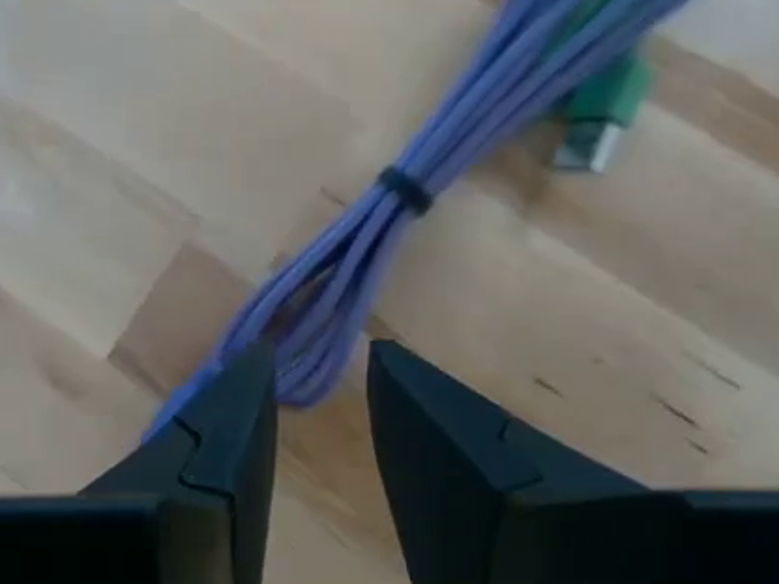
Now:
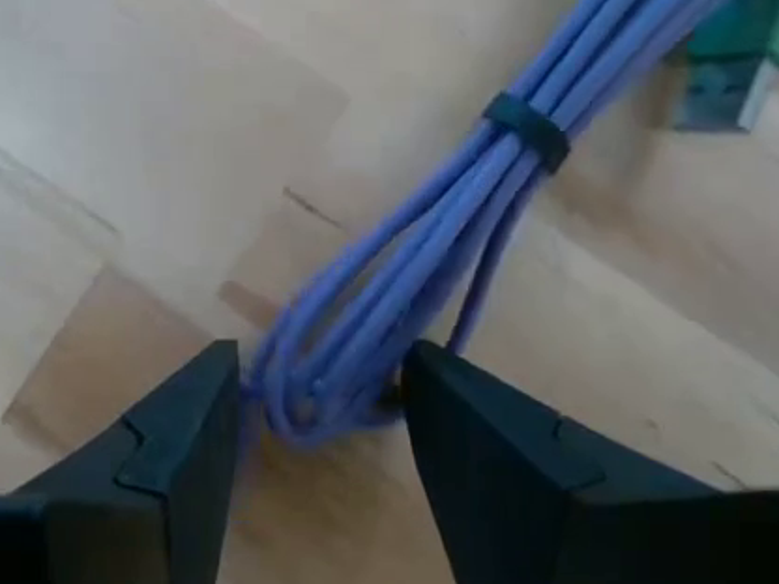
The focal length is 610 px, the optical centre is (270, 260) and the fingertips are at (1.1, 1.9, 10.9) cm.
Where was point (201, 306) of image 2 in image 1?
[257, 272]
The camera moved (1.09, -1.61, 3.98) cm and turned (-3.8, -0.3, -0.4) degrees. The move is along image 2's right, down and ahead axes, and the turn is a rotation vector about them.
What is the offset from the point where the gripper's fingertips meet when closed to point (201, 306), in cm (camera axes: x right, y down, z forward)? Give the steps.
Match in image 1: (257, 272)
Lens distortion: small
With the camera's turn undone = (257, 272) rotated by (3.8, 0.3, 0.4) degrees = (260, 231)
Disparity in y = 231 - 306 = -75 px
Pixels from centre = 231 - 260 = -29 px
Depth = (focal length * move down - pixels from centre * move ahead) / disparity = (610 * (-1.61) - (-29) * 3.98) / (-75) = (-982.1 - (-115.42)) / (-75) = -866.68 / (-75) = 11.6 cm
Right of the camera = (x - centre x) * depth / focal length = (201 - 270) * 11.6 / 610 = -1.3 cm
Down from the camera = (y - centre y) * depth / focal length = (306 - 260) * 11.6 / 610 = 0.9 cm
From the fingertips = (right, down, depth) - fingertips = (-1.3, 0.9, 11.6) - (1.1, 1.9, 10.9) = (-2.4, -1.0, 0.7) cm
Between the fingers? maybe
